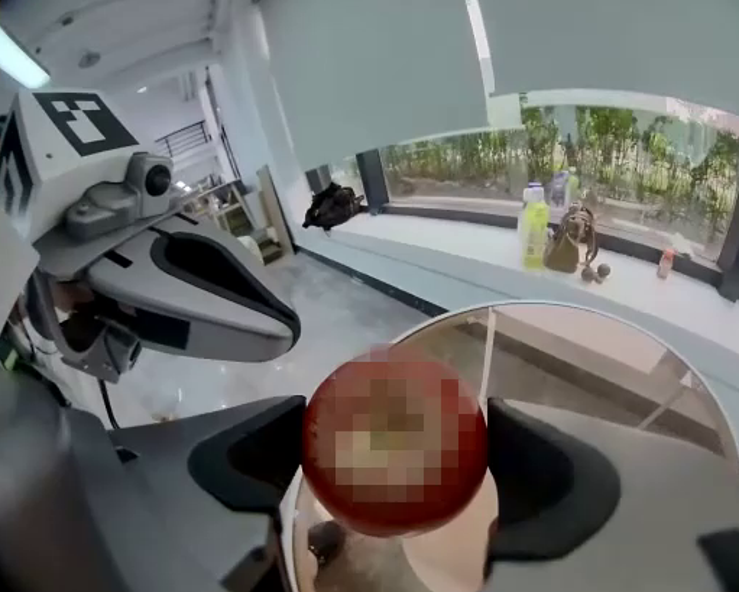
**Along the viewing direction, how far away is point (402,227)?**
1.13 meters

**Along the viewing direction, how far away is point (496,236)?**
0.79 meters

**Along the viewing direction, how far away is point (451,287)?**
0.89 meters

